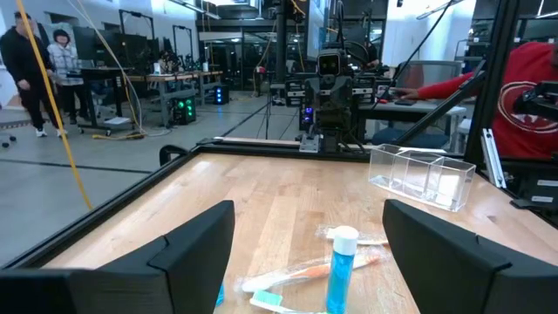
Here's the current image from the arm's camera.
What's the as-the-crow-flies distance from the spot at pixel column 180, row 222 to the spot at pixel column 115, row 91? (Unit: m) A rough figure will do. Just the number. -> 4.77
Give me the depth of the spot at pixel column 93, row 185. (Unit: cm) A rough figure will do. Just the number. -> 251
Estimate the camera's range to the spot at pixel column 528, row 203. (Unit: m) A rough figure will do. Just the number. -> 0.53
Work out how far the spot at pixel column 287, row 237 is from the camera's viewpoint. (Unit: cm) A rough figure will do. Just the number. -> 42
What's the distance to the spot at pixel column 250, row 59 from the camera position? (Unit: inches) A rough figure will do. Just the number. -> 213
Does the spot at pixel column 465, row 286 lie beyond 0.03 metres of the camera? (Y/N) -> Y
